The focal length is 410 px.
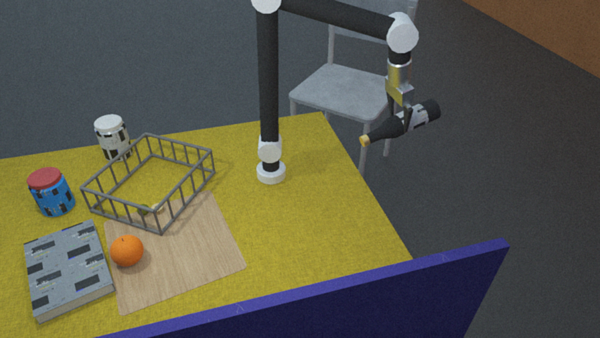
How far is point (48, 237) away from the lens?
1004 millimetres

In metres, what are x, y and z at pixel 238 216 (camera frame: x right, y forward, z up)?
(-0.166, 1.106, -0.128)

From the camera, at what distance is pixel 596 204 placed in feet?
6.602

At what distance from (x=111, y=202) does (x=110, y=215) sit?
63mm

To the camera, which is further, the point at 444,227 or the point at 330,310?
the point at 444,227

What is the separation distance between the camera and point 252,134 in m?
1.405

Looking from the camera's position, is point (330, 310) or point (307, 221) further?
point (307, 221)

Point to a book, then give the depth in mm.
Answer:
[66, 270], 930 mm

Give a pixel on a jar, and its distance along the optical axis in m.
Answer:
(112,137), 1.220 m

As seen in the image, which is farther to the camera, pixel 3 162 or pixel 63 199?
pixel 3 162

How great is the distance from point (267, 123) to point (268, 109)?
4.2 cm

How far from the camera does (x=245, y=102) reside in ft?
9.034

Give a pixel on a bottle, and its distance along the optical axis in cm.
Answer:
[397,123], 109.9 cm

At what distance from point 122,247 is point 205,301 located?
23.1 cm

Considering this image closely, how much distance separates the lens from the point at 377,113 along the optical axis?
1786 mm

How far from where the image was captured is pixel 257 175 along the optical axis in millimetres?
1214

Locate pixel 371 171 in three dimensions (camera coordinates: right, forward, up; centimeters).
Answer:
(38.9, 220.1, -1.3)

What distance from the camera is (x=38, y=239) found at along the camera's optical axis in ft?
3.278

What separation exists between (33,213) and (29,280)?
268mm

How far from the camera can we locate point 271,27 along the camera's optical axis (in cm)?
92.5
